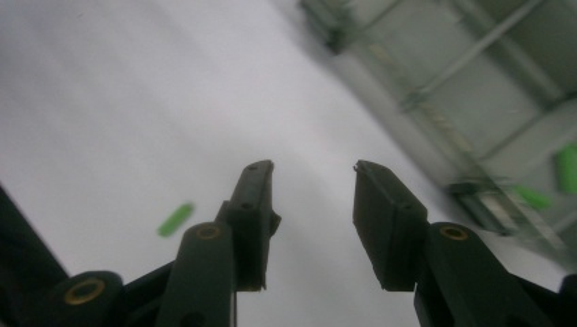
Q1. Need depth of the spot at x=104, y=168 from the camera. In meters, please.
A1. 0.188 meters

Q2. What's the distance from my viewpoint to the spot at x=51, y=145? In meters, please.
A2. 0.193 meters

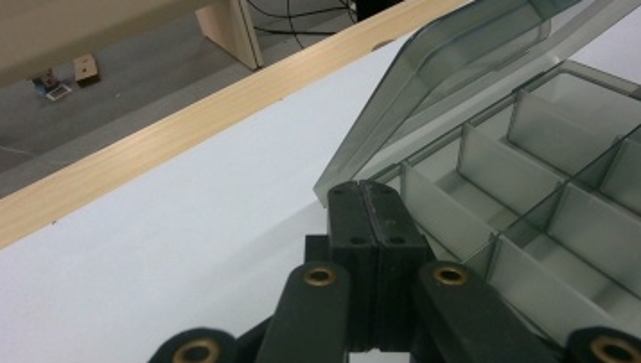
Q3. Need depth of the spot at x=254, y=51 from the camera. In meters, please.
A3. 1.756 meters

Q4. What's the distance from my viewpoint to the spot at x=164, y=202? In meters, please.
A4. 0.280 meters

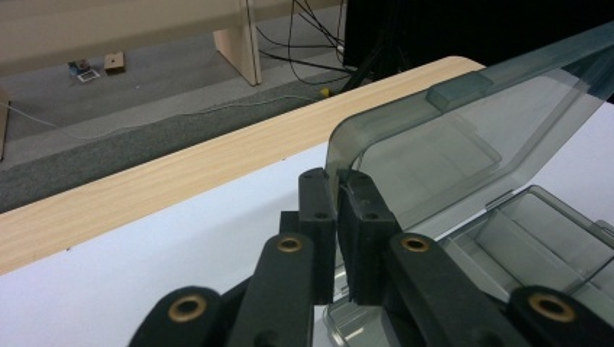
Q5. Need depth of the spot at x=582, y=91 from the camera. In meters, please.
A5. 0.198 meters

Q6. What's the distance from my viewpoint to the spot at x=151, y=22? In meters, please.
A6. 1.333 meters

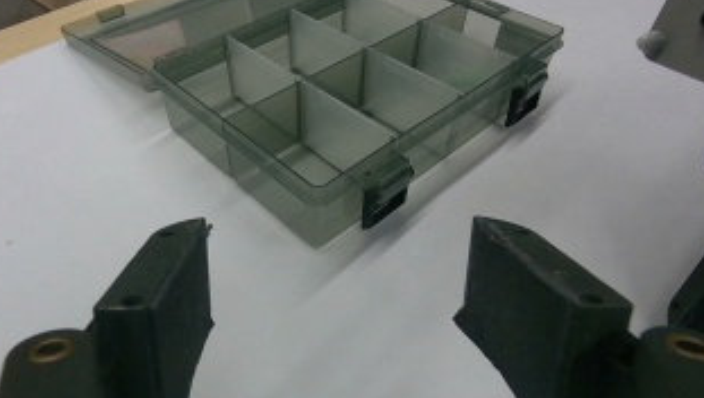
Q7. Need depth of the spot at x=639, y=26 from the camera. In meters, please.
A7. 0.404 meters

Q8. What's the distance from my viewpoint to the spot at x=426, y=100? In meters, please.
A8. 0.263 meters

